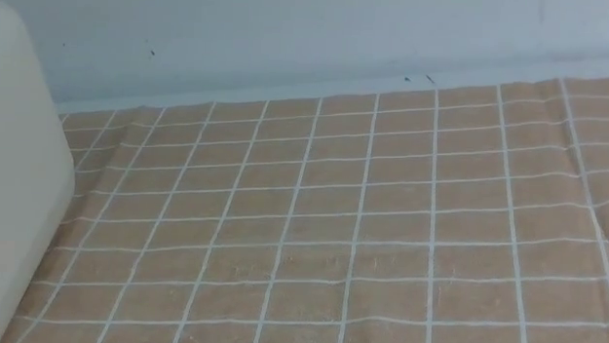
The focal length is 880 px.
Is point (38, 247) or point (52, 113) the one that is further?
point (52, 113)

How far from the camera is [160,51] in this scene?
822 mm

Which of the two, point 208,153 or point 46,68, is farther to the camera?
point 46,68

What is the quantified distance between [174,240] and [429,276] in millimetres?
179

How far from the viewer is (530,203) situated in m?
0.59

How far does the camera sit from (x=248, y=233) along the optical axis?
60.4 centimetres

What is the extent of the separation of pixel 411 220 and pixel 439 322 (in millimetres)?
108

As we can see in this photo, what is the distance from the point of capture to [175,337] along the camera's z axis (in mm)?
512

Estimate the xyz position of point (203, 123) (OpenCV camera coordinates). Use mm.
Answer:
(-88, -42, 772)

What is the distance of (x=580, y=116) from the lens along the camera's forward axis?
69.1 cm

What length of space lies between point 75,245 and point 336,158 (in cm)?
20.8

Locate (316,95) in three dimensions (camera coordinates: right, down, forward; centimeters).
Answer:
(1.0, -6.6, 78.7)

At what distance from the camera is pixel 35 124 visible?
1.892 ft

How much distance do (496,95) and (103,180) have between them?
0.32 m

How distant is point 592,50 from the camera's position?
0.78m

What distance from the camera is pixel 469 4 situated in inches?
30.22

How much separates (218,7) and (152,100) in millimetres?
109

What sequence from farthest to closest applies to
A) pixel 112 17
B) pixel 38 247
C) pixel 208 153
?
pixel 112 17 > pixel 208 153 > pixel 38 247

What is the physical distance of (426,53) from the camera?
79.3cm

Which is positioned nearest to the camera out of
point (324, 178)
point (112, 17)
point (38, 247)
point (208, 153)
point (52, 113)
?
point (38, 247)

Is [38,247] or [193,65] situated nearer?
[38,247]

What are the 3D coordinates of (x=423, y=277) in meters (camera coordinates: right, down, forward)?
(0.071, 0.064, 0.537)

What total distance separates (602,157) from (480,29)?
7.42 inches
